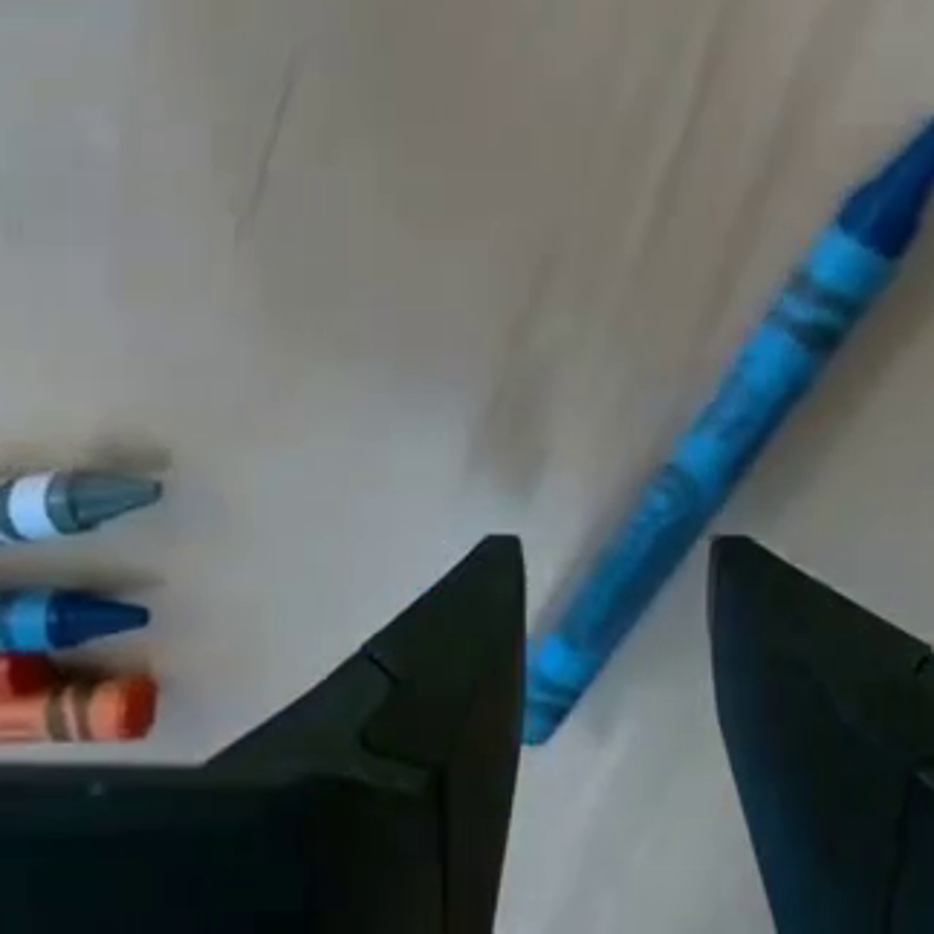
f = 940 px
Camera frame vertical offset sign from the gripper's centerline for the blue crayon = up
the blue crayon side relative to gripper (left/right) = right
